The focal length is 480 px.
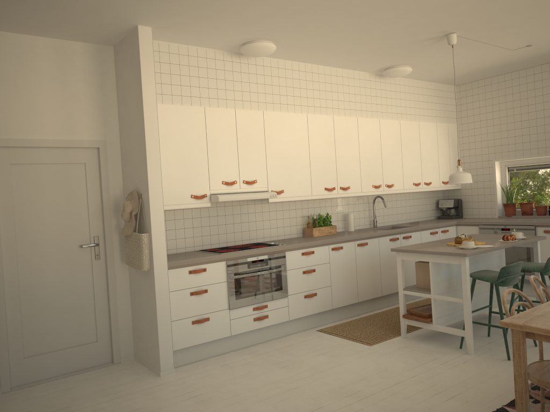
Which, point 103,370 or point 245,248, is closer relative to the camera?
point 103,370

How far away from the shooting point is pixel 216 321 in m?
4.31

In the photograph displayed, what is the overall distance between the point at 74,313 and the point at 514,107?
19.4 feet

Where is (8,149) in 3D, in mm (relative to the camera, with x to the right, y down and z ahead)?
(-2171, -433, 3878)

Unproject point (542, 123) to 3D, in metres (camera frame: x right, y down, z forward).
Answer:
(3.44, -1.02, 6.13)

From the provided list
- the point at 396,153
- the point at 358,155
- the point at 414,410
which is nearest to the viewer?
the point at 414,410

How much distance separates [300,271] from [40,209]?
2.50m

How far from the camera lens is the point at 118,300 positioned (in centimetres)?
435

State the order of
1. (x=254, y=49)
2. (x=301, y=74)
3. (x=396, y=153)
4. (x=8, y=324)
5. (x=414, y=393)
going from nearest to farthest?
(x=414, y=393) < (x=8, y=324) < (x=254, y=49) < (x=301, y=74) < (x=396, y=153)

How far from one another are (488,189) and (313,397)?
15.3 ft

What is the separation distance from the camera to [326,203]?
5906 mm

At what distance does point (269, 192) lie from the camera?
15.8 feet

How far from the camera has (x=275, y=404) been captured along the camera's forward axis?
328 centimetres

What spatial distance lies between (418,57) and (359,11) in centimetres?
175

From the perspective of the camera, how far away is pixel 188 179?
14.5 ft

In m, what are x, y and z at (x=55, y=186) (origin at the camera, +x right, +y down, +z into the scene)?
(-1.89, -0.13, 4.09)

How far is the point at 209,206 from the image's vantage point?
4559mm

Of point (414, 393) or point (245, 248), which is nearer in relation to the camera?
point (414, 393)

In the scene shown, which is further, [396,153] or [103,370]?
[396,153]

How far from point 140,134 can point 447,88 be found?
481 centimetres

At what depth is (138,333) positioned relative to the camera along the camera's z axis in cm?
429

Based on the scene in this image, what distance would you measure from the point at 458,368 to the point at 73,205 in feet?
11.4

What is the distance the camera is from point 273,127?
503cm
